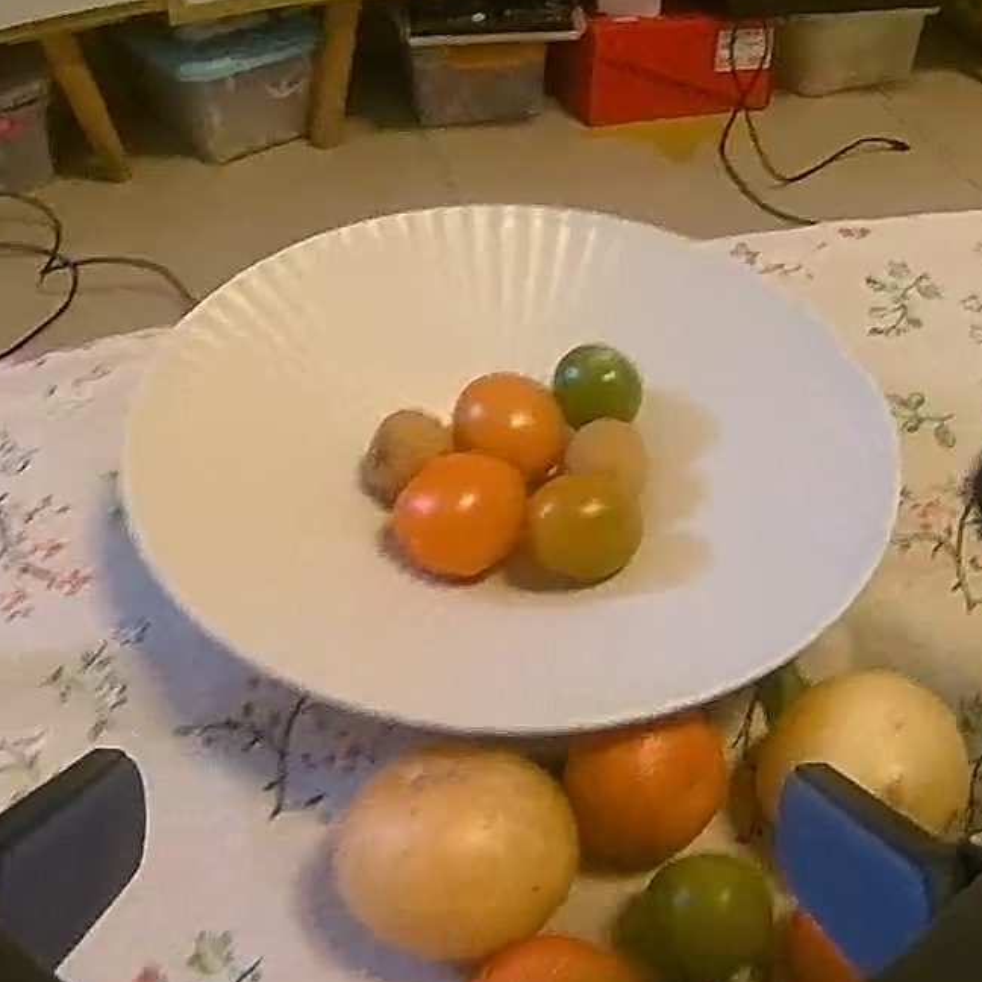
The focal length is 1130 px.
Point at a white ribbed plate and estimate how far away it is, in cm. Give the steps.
Location: (264, 396)
Edges: (123, 470), (897, 470)
Size in pixels = 897 − 123 = 774 px
Actual size ≈ 20.5 cm
Depth = focal length × actual size / size in pixels = 1130 × 20.5 / 774 = 29.9 cm
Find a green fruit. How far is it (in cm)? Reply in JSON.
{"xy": [702, 922], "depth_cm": 22.1}
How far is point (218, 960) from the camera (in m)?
0.23
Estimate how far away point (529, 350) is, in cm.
36.1
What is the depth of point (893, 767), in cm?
23.2
